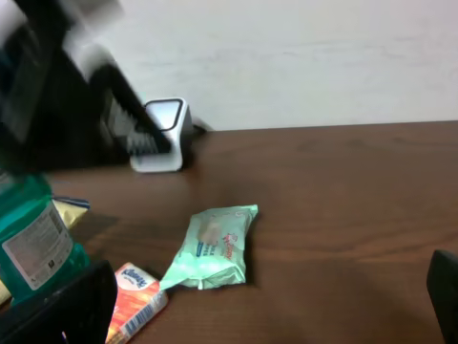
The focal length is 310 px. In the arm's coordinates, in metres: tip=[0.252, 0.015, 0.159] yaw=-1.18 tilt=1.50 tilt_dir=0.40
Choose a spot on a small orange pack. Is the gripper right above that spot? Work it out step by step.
Small orange pack: at (135, 291)
Going straight down, the gripper lands: below the picture
Error right in the picture ~ -0.129 m
Error up in the picture ~ 0.119 m
Picture right, in the arm's axes = (cos(yaw), sin(yaw)) = (cos(-1.18), sin(-1.18)) = (0.381, -0.925)
Picture up, in the arm's axes = (-sin(yaw), cos(yaw)) = (0.925, 0.381)
Move = error right * picture right + error up * picture up = -0.129 * (0.381, -0.925) + 0.119 * (0.925, 0.381) = (0.061, 0.165) m
New position = tip + move = (0.252, 0.015) + (0.061, 0.165) = (0.313, 0.180) m
Distance to move = sqrt(0.061**2 + 0.165**2) = 0.176 m
Lined up (within 0.02 m)? 0.176 >= 0.02, so no
